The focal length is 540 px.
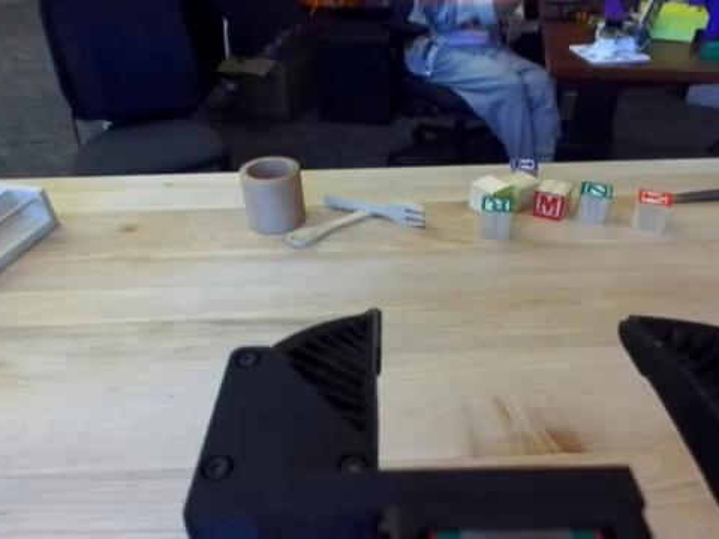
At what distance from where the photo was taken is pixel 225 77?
2.94 m

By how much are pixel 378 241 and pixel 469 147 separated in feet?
6.69

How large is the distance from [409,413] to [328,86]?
2.72m

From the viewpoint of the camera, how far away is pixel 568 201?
53.1 cm

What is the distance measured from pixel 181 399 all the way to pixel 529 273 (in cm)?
29.6

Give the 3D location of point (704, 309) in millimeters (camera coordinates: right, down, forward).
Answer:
(274, 31, 420)

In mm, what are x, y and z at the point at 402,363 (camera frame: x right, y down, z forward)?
(31, 67, 391)

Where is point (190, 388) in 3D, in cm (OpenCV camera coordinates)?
(-11.6, 8.3, 38.4)

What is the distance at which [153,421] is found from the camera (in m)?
0.36

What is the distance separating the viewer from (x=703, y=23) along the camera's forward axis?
156.6 cm

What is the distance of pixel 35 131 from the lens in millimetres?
3008

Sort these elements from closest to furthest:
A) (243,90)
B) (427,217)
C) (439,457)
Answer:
(439,457)
(427,217)
(243,90)

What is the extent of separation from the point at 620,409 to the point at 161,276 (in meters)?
0.39

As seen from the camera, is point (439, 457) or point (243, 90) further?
point (243, 90)

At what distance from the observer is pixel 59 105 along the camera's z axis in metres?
3.31

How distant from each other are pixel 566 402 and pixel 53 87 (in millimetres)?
3991

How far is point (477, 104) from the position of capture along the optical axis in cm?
179.6

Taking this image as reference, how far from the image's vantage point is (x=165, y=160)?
5.733 ft

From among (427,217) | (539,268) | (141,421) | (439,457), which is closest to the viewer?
(439,457)

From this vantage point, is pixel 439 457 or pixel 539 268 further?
pixel 539 268

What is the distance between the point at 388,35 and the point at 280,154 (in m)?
0.77

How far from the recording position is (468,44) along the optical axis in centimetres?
185.6

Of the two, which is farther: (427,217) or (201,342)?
(427,217)
